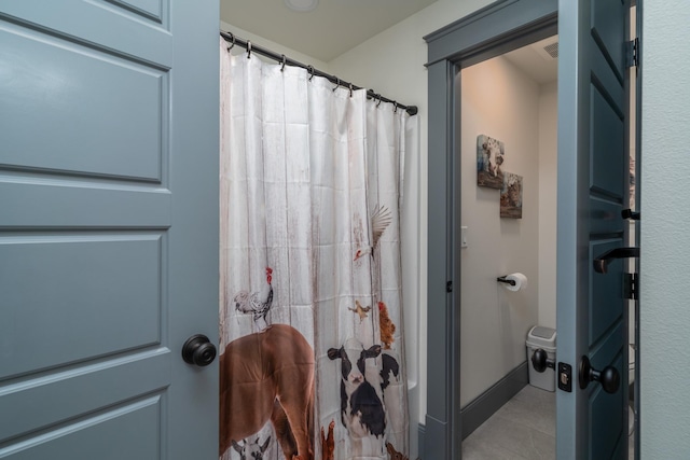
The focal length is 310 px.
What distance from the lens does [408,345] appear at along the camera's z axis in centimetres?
182

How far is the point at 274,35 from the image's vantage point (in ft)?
6.46

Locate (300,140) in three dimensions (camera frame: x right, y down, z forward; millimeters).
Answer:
(-191, -381, 1315)

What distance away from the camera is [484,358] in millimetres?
2160

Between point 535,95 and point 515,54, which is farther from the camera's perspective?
point 535,95

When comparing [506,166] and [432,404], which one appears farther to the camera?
[506,166]

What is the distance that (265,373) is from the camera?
1.25 metres

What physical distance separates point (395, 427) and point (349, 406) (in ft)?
1.12

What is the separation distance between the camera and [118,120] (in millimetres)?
727

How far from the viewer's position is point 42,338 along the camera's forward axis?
0.64 meters

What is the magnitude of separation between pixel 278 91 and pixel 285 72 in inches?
3.5

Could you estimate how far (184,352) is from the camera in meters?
0.81

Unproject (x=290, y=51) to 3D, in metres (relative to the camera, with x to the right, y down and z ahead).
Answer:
(-0.38, -1.23, 2.13)

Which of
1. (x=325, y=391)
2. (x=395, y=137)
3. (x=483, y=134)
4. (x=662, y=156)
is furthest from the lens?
(x=483, y=134)

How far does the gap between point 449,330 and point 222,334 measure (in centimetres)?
114

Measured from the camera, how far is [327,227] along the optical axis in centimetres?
145

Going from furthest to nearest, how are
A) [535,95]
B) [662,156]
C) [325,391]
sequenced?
[535,95] → [325,391] → [662,156]

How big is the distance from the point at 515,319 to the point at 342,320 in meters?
1.75

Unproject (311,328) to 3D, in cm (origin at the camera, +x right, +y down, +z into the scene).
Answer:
(-15, 42, 132)

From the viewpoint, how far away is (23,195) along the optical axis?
62cm

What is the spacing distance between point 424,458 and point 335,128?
1.85 meters

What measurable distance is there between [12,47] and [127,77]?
0.62 ft

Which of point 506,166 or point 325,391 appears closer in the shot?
point 325,391
